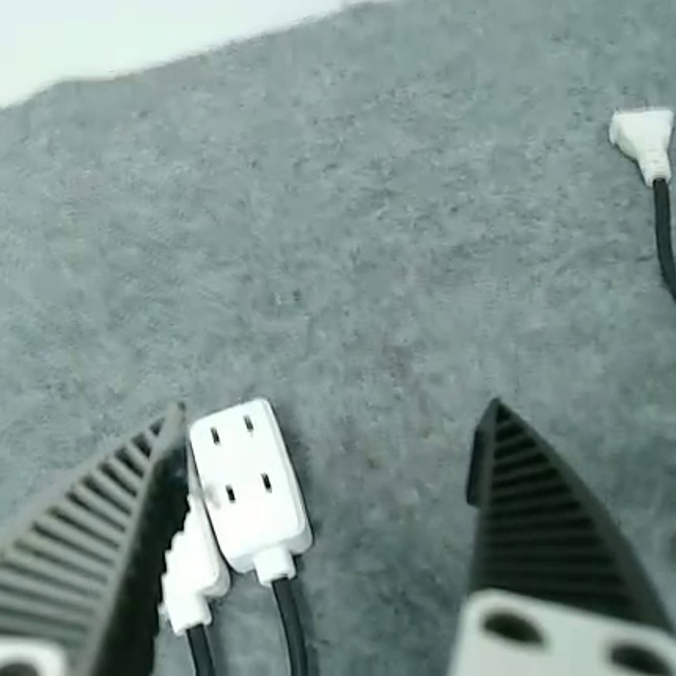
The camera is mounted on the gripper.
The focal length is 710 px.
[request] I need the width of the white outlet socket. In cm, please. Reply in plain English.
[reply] 2.9 centimetres, roughly.
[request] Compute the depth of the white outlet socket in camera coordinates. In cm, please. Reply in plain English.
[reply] It's about 22.2 centimetres away.
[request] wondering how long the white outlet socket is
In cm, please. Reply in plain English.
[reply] It measures roughly 5.6 centimetres.
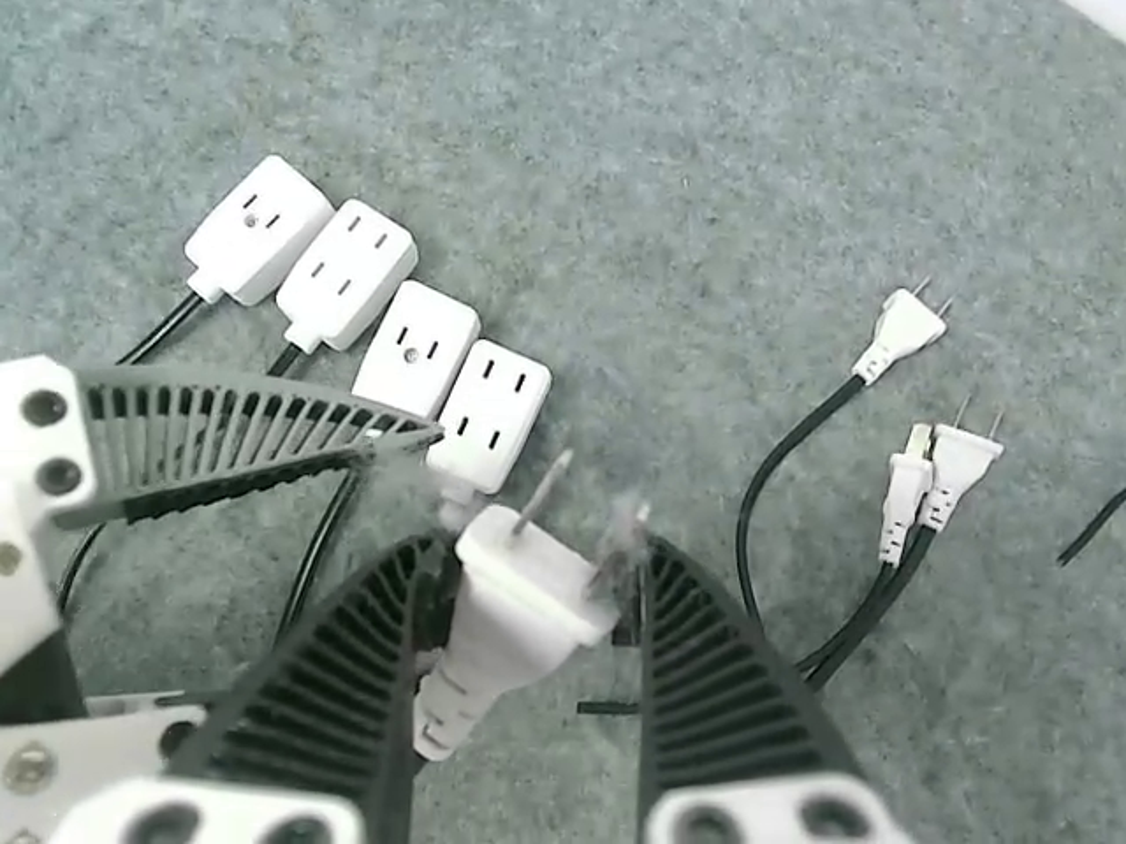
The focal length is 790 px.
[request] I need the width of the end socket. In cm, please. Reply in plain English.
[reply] 3.0 centimetres, roughly.
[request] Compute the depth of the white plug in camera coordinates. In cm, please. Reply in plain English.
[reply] It's about 11.6 centimetres away.
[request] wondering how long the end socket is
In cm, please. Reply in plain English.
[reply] It measures roughly 4.7 centimetres.
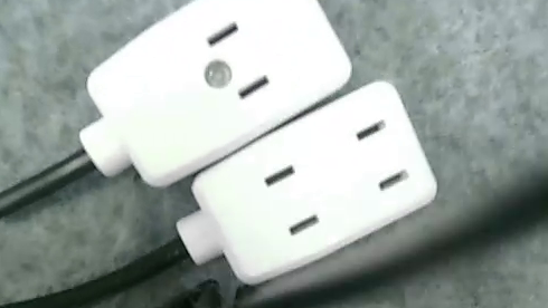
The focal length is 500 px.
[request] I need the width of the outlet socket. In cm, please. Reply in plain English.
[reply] 2.9 centimetres, roughly.
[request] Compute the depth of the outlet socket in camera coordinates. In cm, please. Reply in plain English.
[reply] It's about 10.6 centimetres away.
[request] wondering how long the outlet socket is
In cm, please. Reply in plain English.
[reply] It measures roughly 4.6 centimetres.
